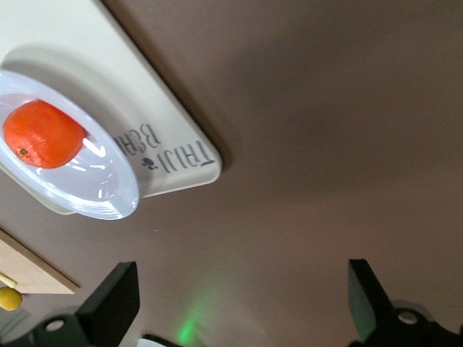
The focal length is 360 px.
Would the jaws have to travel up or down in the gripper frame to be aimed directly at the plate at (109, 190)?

down

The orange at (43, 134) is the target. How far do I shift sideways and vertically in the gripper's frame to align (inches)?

left 8.5 in and up 1.5 in

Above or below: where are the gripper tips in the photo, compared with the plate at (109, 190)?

below

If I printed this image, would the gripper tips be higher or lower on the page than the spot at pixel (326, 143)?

lower

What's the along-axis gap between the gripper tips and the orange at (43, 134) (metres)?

~0.202 m

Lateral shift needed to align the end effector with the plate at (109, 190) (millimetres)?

left 185 mm

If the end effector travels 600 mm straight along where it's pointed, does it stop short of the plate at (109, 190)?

no

